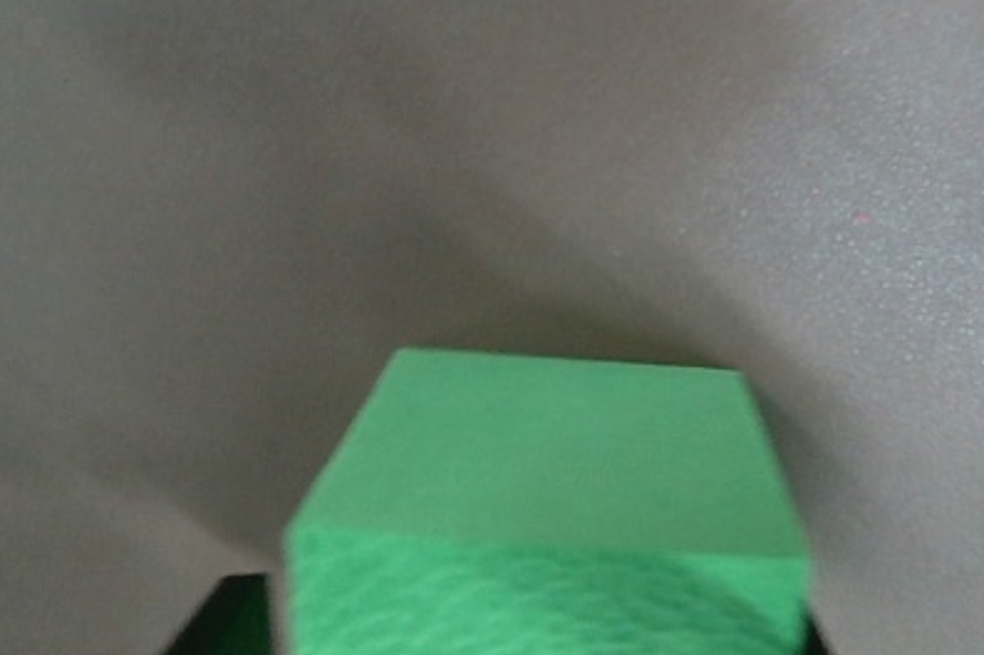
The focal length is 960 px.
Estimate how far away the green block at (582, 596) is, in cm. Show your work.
Real size ~ 5.6 cm
Edges: (293, 596), (804, 596)
Size in pixels = 804 - 293 = 511 px
Distance from the camera = focal length * real size / size in pixels = 960 * 5.6 / 511 = 10.5 cm
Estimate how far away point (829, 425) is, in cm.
16.1
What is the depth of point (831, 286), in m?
0.156
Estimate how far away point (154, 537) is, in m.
0.175
